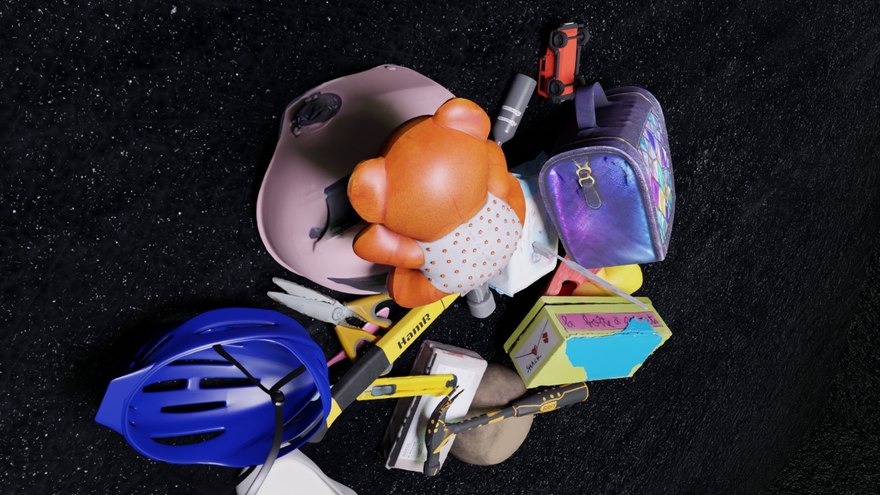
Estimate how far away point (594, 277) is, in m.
0.77
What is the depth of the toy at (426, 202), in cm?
53.4
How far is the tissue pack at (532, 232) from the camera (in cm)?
86.0
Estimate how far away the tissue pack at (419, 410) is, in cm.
88.4
